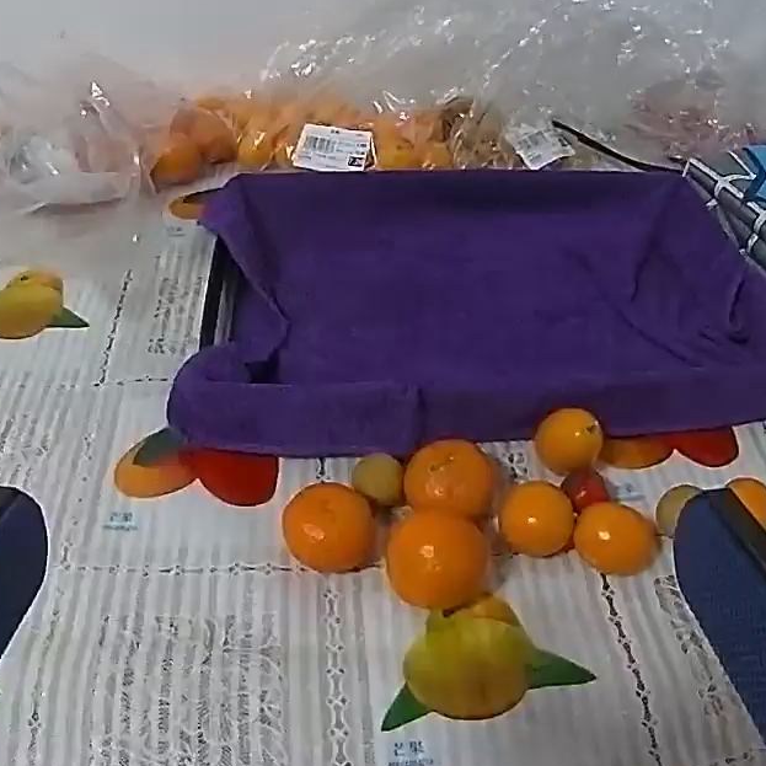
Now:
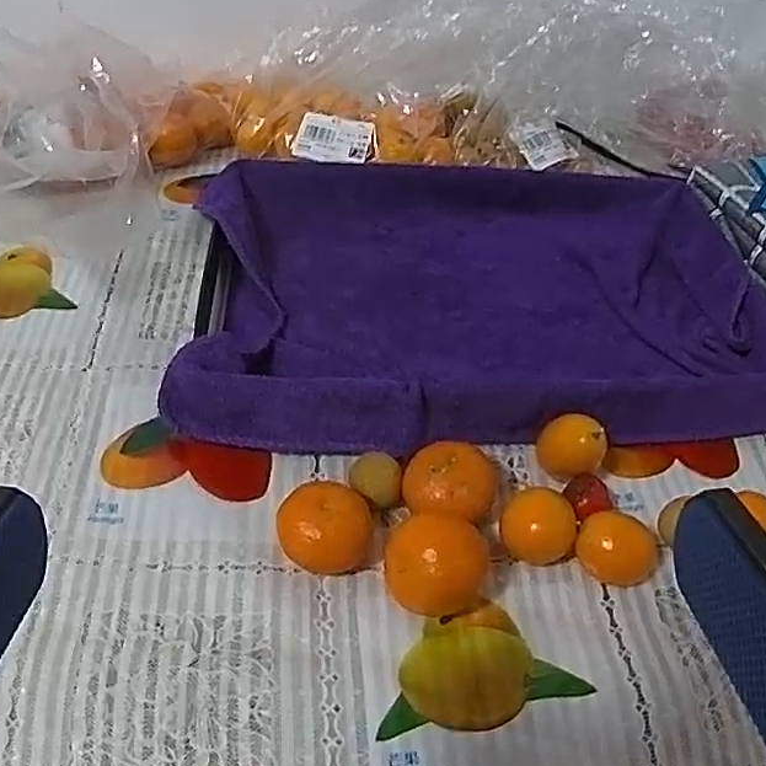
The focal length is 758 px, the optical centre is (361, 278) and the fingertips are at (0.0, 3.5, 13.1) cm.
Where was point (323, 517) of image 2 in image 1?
[326, 518]
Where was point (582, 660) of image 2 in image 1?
[582, 649]
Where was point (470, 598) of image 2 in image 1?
[471, 591]
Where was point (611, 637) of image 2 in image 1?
[611, 625]
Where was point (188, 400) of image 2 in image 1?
[196, 410]
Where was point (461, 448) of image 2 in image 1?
[460, 446]
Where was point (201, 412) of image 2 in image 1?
[208, 421]
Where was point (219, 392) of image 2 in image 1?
[225, 402]
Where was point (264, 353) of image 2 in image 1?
[269, 362]
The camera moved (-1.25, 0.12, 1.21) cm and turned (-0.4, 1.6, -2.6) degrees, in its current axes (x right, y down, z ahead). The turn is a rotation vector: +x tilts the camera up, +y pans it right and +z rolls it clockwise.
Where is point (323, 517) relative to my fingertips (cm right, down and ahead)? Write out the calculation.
In image 1: (326, 518)
Lens distortion: small
Without the rotation = (326, 518) rotated by (0.4, -1.6, 2.6) degrees = (294, 510)
Disparity in x = 294 - 323 = -29 px
Pixels from centre = 294 - 361 = -67 px
Depth = (focal length * move right - pixels from centre * move ahead) / disparity = (758 * (-1.25) - (-67) * 1.21) / (-29) = (-947.5 - (-81.07)) / (-29) = -866.43 / (-29) = 29.9 cm
Right of the camera ~ -1.6 cm
Down from the camera ~ 9.8 cm
From the fingertips = (right, down, depth) - fingertips = (-1.6, 9.8, 29.9) - (0.0, 3.5, 13.1) = (-1.6, 6.3, 16.8) cm
Between the fingers? no
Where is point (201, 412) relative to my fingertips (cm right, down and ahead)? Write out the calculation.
In image 1: (208, 421)
Lens distortion: small
Without the rotation = (208, 421) rotated by (0.4, -1.6, 2.6) degrees = (180, 409)
Disparity in x = 180 - 201 = -21 px
Pixels from centre = 180 - 361 = -181 px
Depth = (focal length * move right - pixels from centre * move ahead) / disparity = (758 * (-1.25) - (-181) * 1.21) / (-21) = (-947.5 - (-219.01)) / (-21) = -728.49 / (-21) = 34.7 cm
Right of the camera ~ -7.6 cm
Down from the camera ~ 6.3 cm
From the fingertips = (right, down, depth) - fingertips = (-7.6, 6.3, 34.7) - (0.0, 3.5, 13.1) = (-7.6, 2.8, 21.6) cm
Between the fingers? no
